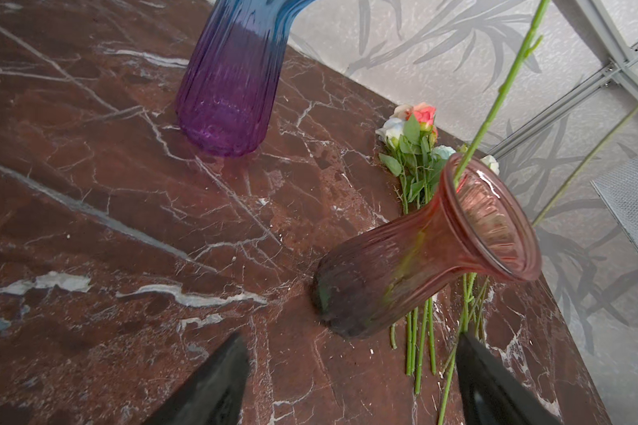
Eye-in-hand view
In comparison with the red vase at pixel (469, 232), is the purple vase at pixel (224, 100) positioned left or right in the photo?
left

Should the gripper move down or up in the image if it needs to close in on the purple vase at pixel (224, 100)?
up

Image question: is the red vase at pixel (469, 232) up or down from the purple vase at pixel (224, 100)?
down

